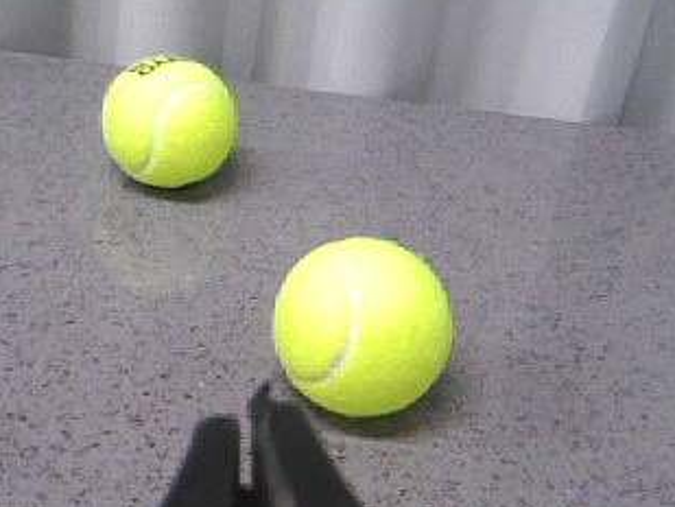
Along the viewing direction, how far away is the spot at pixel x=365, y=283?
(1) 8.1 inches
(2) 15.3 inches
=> 2
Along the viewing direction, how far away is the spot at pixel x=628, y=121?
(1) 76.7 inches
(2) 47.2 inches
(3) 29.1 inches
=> 3
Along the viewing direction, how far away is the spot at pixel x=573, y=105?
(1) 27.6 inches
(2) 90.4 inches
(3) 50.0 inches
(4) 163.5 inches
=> 1
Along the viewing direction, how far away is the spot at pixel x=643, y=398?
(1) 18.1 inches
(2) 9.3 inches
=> 1
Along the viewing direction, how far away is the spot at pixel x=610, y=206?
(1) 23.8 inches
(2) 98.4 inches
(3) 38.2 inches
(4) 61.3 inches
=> 1
